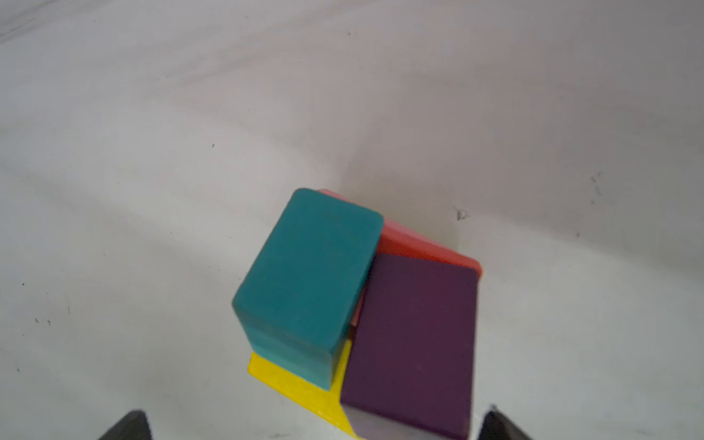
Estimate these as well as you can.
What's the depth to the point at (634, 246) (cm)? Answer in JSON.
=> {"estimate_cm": 14.9}
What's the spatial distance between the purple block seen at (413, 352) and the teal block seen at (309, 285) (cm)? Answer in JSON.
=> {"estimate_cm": 3.1}
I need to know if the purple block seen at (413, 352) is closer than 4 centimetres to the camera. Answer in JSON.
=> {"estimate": false}
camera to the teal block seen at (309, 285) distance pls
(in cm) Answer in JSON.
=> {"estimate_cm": 9.6}
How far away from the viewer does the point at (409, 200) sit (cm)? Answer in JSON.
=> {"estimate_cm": 16.7}
